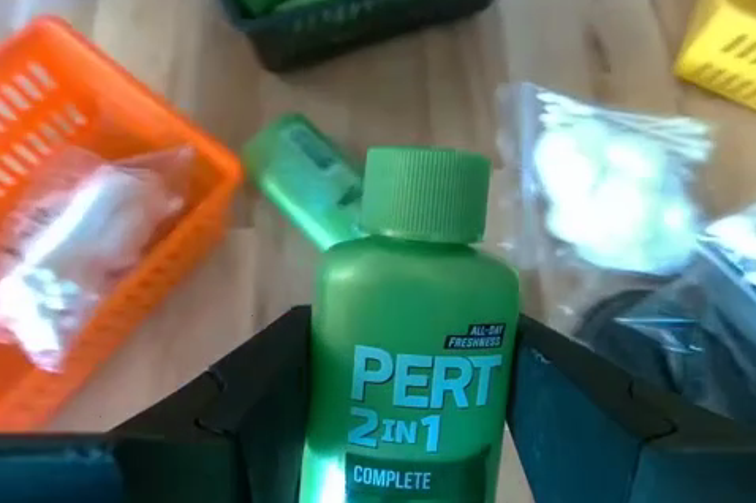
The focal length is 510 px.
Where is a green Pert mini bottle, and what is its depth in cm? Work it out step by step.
Position in the image: (415, 309)
Opposite edges: (312, 336), (513, 350)
Apparent size = √((513 - 312)² + (350 - 336)²) = 201 px
Actual size ≈ 3.5 cm
Distance from the camera = focal length × actual size / apparent size = 510 × 3.5 / 201 = 8.9 cm
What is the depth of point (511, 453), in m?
0.216
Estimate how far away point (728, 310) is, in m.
0.217
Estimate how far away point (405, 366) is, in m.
0.085
